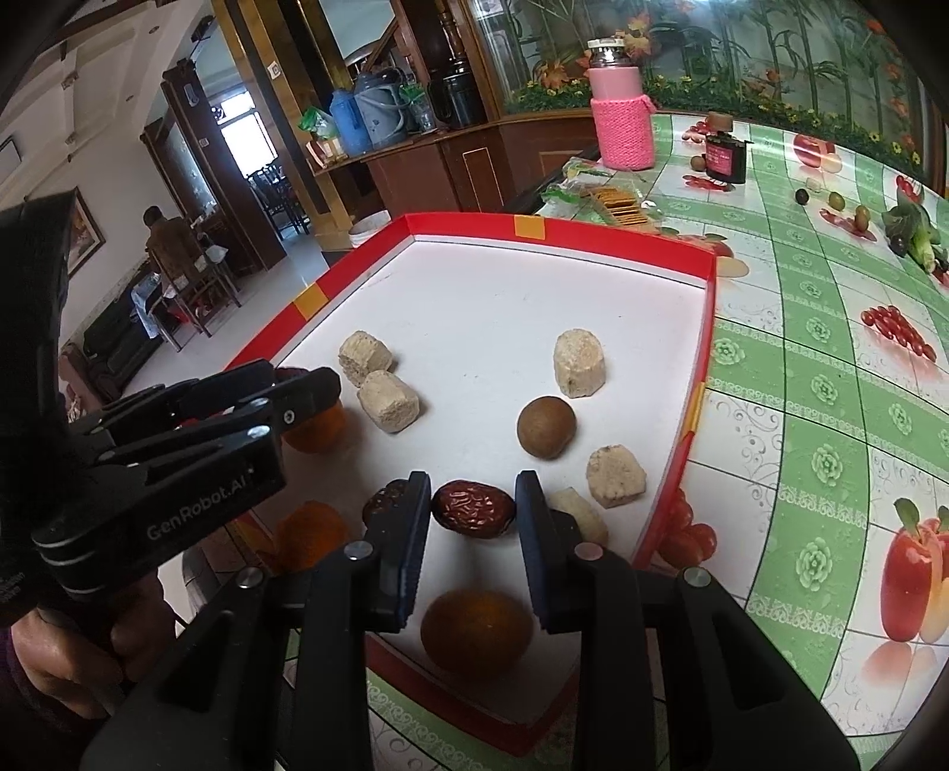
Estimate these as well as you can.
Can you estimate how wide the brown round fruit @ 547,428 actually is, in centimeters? 2.4
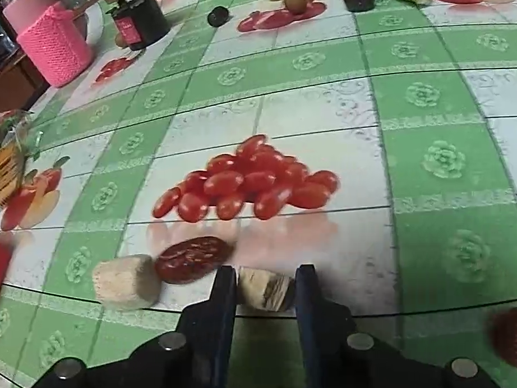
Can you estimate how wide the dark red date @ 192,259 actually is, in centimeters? 1.7
